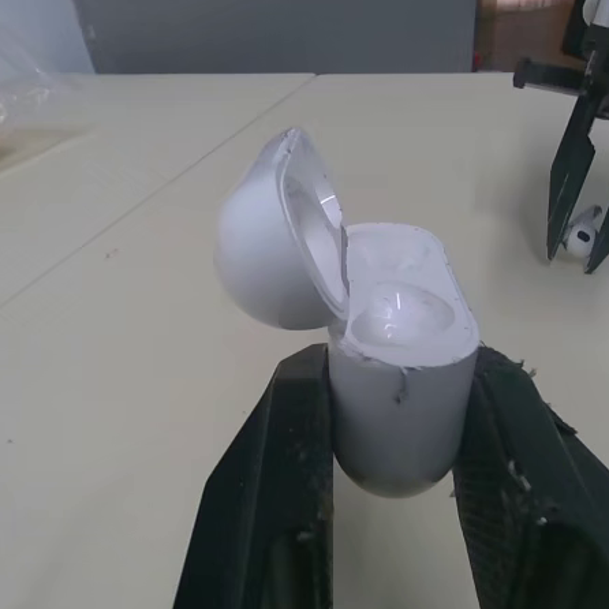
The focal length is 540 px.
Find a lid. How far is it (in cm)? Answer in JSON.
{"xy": [281, 238], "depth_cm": 7.0}
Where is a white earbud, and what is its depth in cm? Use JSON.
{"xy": [579, 241], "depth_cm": 24.4}
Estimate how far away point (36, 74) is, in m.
0.464
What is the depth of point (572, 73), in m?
0.234
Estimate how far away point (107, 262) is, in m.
0.287
